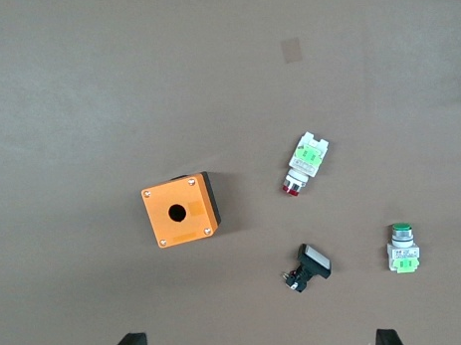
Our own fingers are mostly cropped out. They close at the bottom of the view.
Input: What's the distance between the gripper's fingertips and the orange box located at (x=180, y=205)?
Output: It's 33.3 cm.
